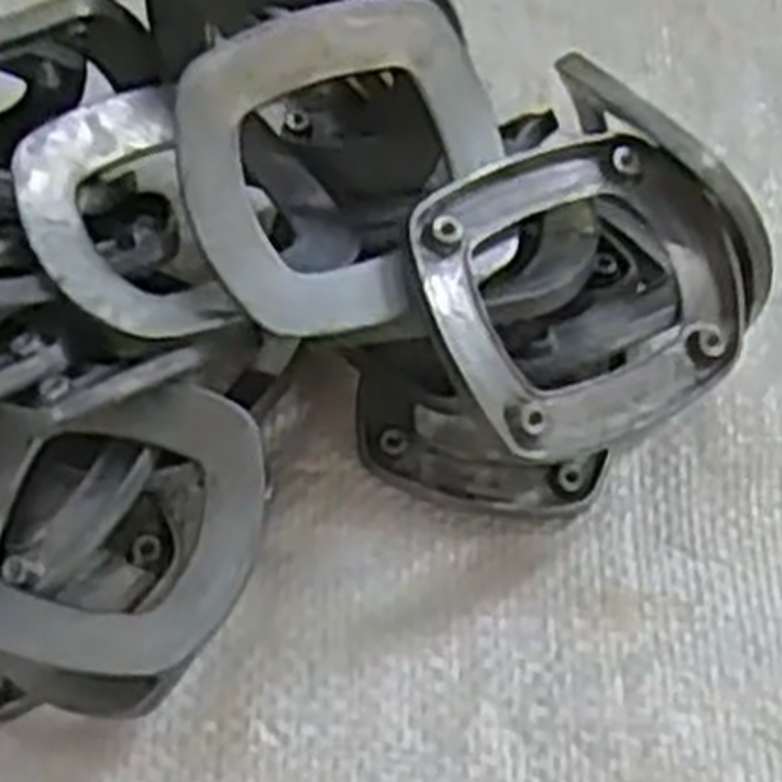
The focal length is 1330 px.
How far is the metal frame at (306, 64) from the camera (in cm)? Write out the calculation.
Opposite edges: (339, 1), (339, 335)
True span ≈ 6.3 cm
Span in pixels = 335 − 1 = 334 px
Depth = focal length × true span / span in pixels = 1330 × 6.3 / 334 = 25.1 cm
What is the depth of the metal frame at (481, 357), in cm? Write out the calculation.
Opposite edges: (448, 359), (726, 225)
True span ≈ 5.8 cm
Span in pixels = √((726 − 448)² + (359 − 225)²) = 309 px
Depth = focal length × true span / span in pixels = 1330 × 5.8 / 309 = 25.0 cm
